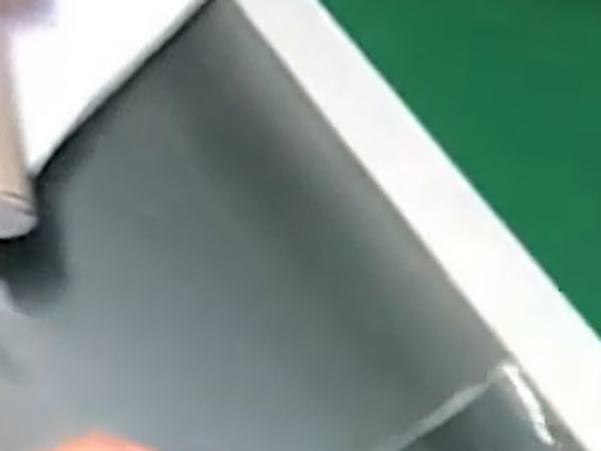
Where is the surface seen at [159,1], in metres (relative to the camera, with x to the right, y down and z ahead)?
(-0.068, -0.108, 0.576)

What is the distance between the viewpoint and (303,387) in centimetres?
48.4

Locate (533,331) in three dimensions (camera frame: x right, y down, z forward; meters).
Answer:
(0.091, 0.042, 0.469)

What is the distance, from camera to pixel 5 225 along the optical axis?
1.554 ft

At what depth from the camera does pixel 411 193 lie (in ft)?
1.679

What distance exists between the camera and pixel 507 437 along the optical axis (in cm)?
44.8

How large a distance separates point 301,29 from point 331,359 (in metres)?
0.161

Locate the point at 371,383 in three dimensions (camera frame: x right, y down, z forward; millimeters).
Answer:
(28, 62, 474)

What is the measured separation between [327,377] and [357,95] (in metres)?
0.130

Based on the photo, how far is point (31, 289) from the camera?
504mm

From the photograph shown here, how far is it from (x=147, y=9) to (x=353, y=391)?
0.219 meters

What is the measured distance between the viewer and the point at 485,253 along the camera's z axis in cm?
49.2

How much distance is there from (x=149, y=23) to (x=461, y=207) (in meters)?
0.184

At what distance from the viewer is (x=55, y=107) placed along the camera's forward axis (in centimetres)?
57.8

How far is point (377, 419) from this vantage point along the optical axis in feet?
1.534

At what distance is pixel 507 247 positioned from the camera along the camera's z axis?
49.2 centimetres
